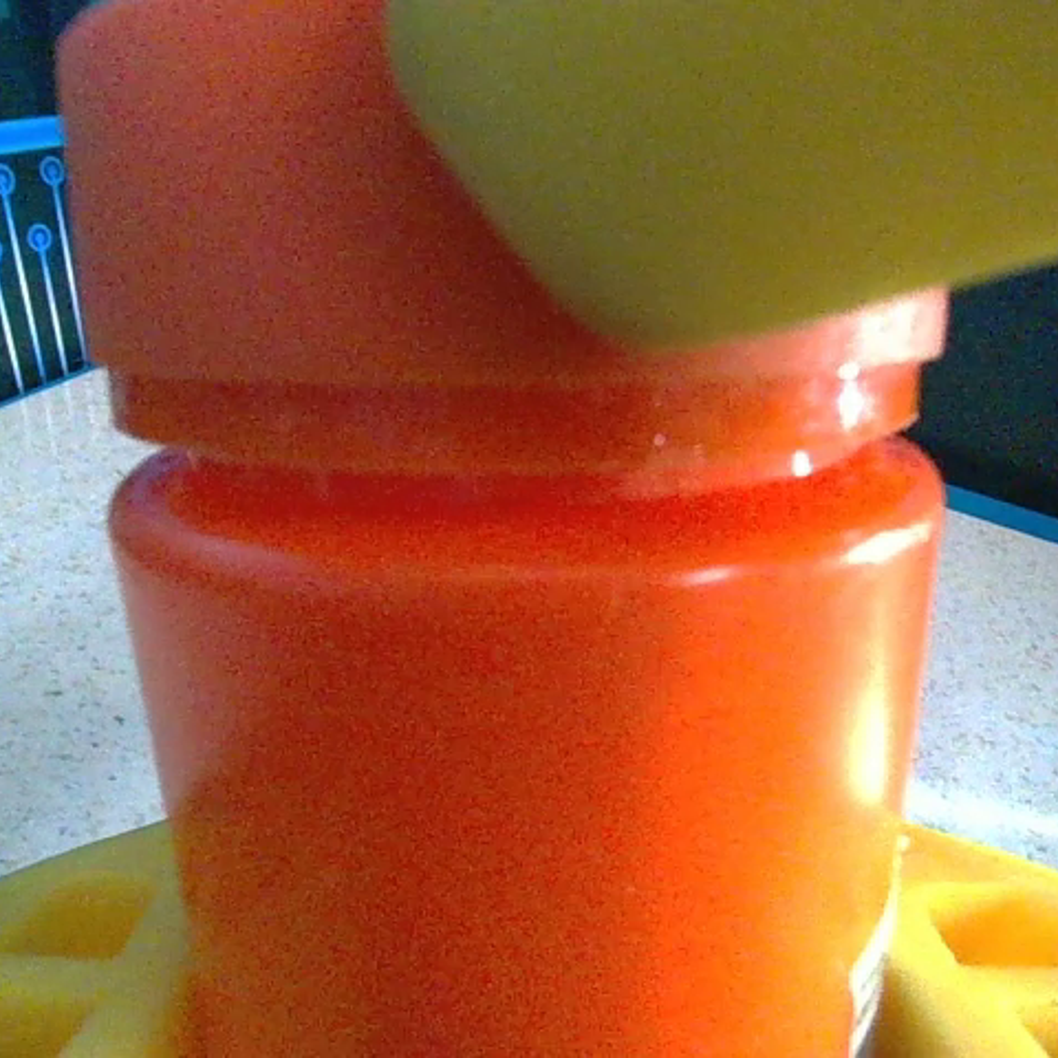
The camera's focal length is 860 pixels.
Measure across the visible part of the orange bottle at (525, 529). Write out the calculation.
True size ~ 4.9 cm
Edges: (113, 529), (937, 529)
Size in pixels = 937 - 113 = 824 px
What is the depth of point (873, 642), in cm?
4.8
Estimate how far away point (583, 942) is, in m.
0.047
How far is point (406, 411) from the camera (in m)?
0.043
